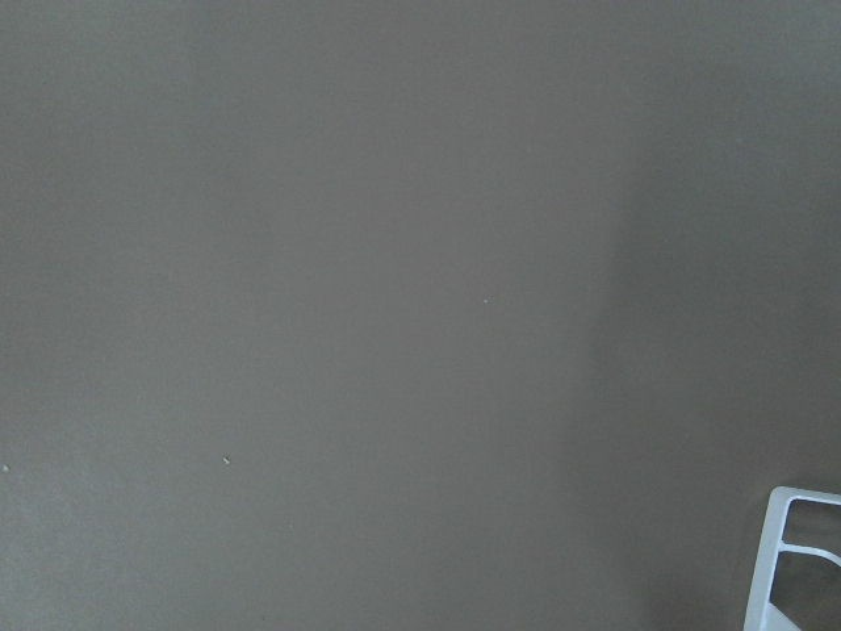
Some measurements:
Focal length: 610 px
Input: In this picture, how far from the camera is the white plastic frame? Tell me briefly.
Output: 29.7 cm.
